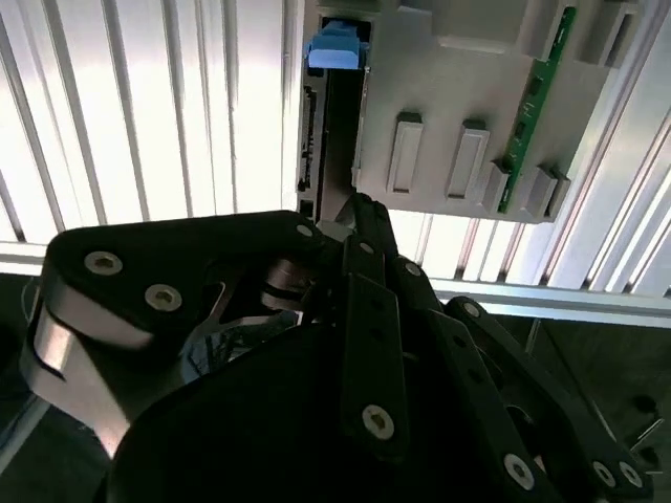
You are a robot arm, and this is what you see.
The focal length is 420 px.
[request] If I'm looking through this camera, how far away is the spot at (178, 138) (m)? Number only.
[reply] 0.317
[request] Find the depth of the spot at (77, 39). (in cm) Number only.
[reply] 28.2
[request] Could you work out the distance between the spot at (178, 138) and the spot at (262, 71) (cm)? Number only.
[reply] 8.4
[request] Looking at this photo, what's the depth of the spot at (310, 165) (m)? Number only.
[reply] 0.163
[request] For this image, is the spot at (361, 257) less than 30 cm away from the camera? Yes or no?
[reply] yes
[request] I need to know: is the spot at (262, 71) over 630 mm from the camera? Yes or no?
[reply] no
